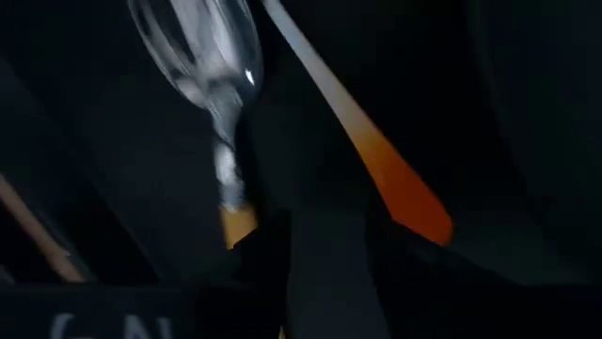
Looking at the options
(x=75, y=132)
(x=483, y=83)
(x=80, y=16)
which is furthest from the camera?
(x=75, y=132)

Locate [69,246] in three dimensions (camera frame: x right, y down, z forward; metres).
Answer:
(-0.114, 0.036, 0.147)

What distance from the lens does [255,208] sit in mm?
127

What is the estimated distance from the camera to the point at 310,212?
4.81 inches

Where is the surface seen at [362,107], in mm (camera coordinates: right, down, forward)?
(20, -21, 100)

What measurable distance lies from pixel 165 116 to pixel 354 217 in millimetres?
86

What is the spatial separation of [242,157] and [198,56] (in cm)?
4.0

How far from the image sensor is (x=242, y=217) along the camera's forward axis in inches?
4.93

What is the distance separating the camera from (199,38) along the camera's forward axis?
101mm

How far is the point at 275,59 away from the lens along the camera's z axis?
10.2 cm

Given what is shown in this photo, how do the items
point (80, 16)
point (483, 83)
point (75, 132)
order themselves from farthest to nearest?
point (75, 132) → point (80, 16) → point (483, 83)

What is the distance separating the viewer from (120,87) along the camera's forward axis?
12.3cm

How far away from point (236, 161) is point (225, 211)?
0.074 ft

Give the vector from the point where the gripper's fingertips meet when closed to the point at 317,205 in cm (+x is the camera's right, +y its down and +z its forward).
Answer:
(-0.4, -0.6, 1.1)

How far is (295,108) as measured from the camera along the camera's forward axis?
4.23 inches

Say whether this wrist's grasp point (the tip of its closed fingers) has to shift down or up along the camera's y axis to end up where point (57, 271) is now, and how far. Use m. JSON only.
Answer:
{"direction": "down", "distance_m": 0.042}

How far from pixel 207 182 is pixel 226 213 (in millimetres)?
16

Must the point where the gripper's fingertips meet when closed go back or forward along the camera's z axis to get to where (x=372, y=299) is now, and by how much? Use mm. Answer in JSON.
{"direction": "forward", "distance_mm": 22}

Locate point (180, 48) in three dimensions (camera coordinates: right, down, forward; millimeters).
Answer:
(-43, -43, 105)

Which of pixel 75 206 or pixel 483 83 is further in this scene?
pixel 75 206

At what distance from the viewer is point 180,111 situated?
12.0 cm

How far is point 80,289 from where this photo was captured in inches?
1.34

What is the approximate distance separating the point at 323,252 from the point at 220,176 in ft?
0.17

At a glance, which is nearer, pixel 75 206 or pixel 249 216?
pixel 249 216

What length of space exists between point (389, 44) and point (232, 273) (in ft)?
0.26

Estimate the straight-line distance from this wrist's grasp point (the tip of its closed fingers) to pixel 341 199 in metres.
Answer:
0.01

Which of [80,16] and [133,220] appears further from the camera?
[133,220]
